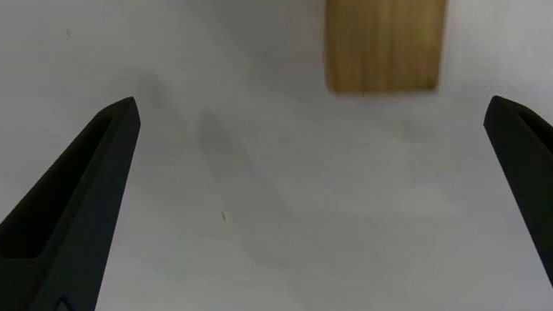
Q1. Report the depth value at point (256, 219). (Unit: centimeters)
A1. 17.9 centimeters

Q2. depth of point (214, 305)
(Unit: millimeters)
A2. 203 millimeters

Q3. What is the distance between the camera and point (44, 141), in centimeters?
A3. 16.2 centimeters

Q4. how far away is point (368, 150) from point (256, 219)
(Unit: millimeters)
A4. 51 millimeters

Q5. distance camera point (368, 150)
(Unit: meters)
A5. 0.163 meters

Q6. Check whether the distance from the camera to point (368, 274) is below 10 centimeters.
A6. no

